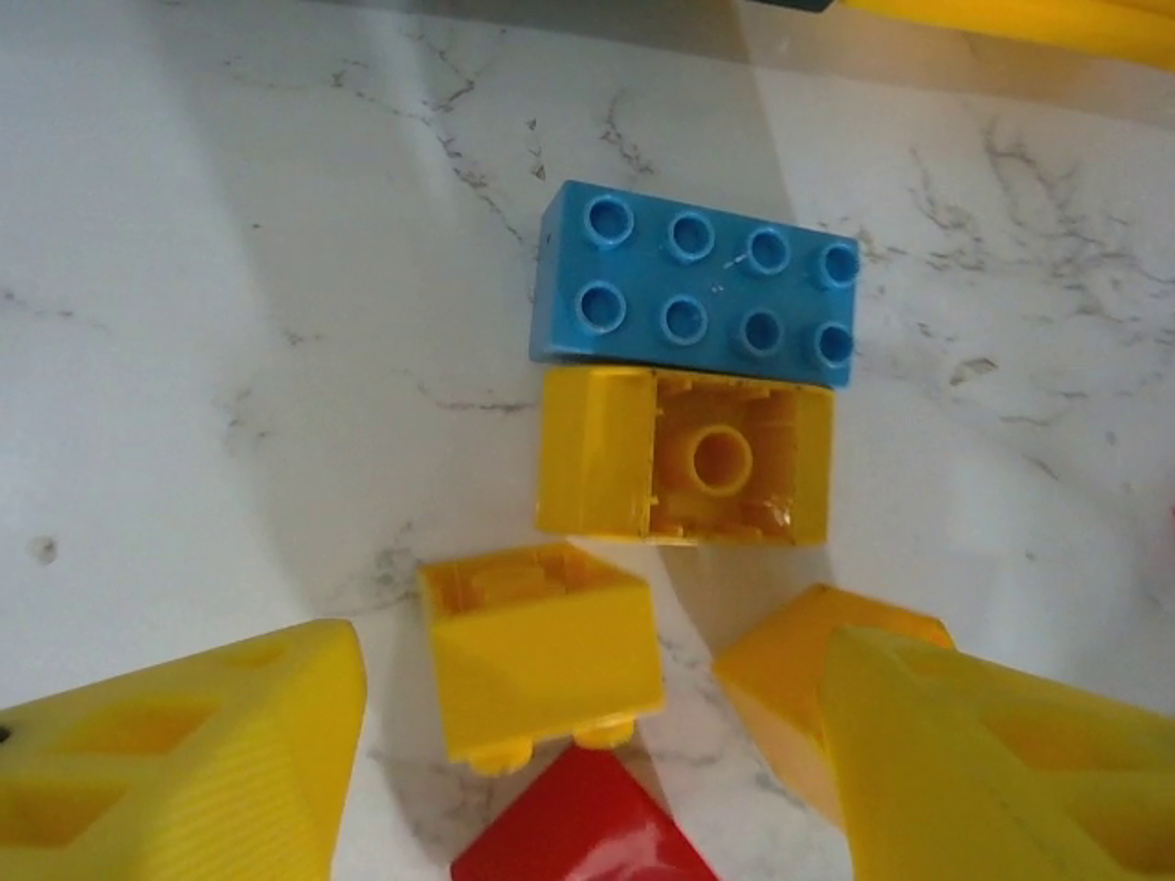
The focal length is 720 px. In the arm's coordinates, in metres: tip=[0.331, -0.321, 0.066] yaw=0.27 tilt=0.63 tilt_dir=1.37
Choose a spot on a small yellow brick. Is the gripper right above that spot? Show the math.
Small yellow brick: pixel (538, 652)
Going straight down, the gripper lands at: (579, 650)
Error right in the picture ≈ -0.006 m
Error up in the picture ≈ 0.000 m
Picture right, in the arm's axes = (cos(yaw), sin(yaw)) = (cos(0.27), sin(0.27)) = (0.964, 0.267)
Picture up, in the arm's axes = (-sin(yaw), cos(yaw)) = (-0.267, 0.964)
Move = error right × picture right + error up × picture up = -0.006 × (0.964, 0.267) + 0.000 × (-0.267, 0.964) = (-0.006, -0.002) m
Goal = tip + move = (0.331, -0.321) + (-0.006, -0.002) = (0.325, -0.323) m
Distance to move = √((-0.006)² + (-0.002)²) = 0.006 m
Lined up (within 0.02 m)? 0.006 < 0.02, so yes
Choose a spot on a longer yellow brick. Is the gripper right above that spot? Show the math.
Longer yellow brick: pixel (683, 456)
Going straight down, the gripper lands at: (579, 650)
Error right in the picture ≈ 0.027 m
Error up in the picture ≈ 0.028 m
Picture right, in the arm's axes = (cos(yaw), sin(yaw)) = (cos(0.27), sin(0.27)) = (0.964, 0.267)
Picture up, in the arm's axes = (-sin(yaw), cos(yaw)) = (-0.267, 0.964)
Move = error right × picture right + error up × picture up = 0.027 × (0.964, 0.267) + 0.028 × (-0.267, 0.964) = (0.019, 0.034) m
Goal = tip + move = (0.331, -0.321) + (0.019, 0.034) = (0.350, -0.287) m
Distance to move = √(0.019² + 0.034²) = 0.039 m
Lined up (within 0.02 m)? 0.039 ≥ 0.02, so no
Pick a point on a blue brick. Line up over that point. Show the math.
Blue brick: pixel (698, 281)
Going straight down, the gripper lands at: (579, 650)
Error right in the picture ≈ 0.030 m
Error up in the picture ≈ 0.060 m
Picture right, in the arm's axes = (cos(yaw), sin(yaw)) = (cos(0.27), sin(0.27)) = (0.964, 0.267)
Picture up, in the arm's axes = (-sin(yaw), cos(yaw)) = (-0.267, 0.964)
Move = error right × picture right + error up × picture up = 0.030 × (0.964, 0.267) + 0.060 × (-0.267, 0.964) = (0.013, 0.066) m
Goal = tip + move = (0.331, -0.321) + (0.013, 0.066) = (0.344, -0.255) m
Distance to move = √(0.013² + 0.066²) = 0.067 m
Lined up to begin with (within 0.02 m)? 0.067 ≥ 0.02, so no
